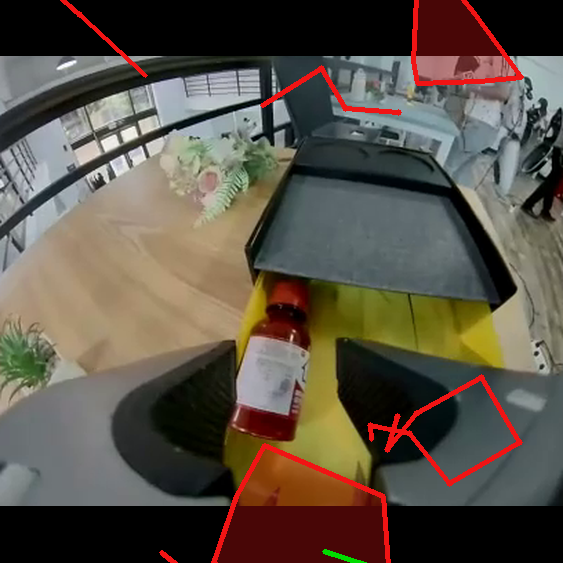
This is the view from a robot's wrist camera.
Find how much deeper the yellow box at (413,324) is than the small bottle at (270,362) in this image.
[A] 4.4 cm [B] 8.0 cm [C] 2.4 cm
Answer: A
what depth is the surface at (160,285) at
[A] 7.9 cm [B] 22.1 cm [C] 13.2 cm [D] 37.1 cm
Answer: B
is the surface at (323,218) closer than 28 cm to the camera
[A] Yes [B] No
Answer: A
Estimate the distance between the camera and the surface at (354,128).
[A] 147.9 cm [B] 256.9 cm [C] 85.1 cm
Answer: C
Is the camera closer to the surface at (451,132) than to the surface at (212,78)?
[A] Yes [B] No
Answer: A
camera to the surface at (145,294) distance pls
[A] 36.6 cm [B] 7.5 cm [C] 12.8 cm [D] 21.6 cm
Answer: D
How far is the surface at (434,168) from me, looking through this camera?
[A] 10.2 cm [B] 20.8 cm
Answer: B
